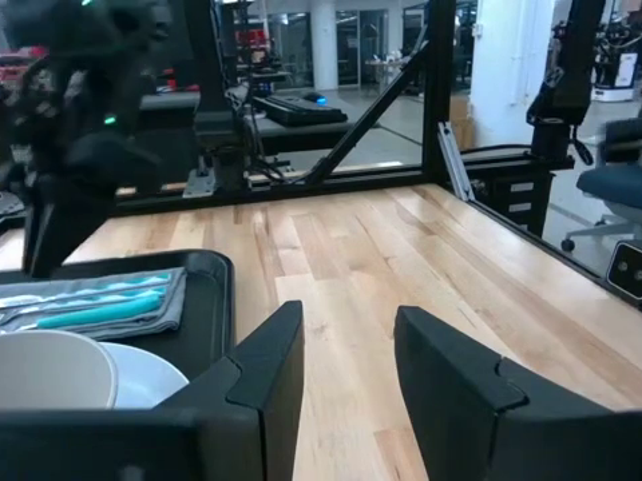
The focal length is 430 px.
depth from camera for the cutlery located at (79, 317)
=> 15.7in.
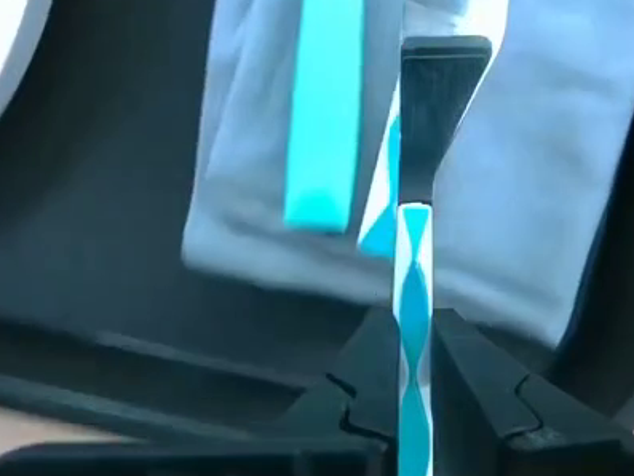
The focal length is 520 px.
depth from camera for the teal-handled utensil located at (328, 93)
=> 5.8in.
